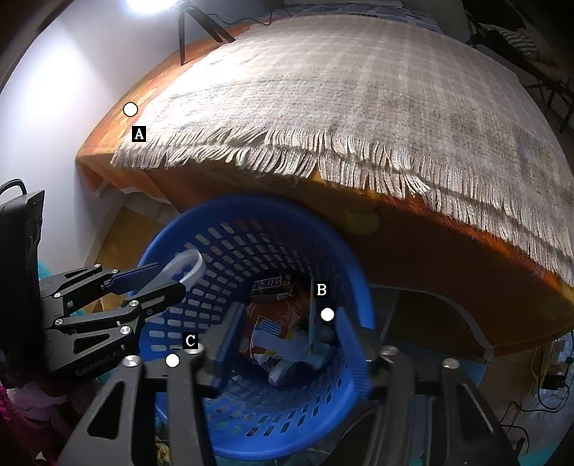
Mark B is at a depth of 0.35 m.
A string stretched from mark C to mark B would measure 0.31 m.
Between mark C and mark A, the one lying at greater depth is mark A.
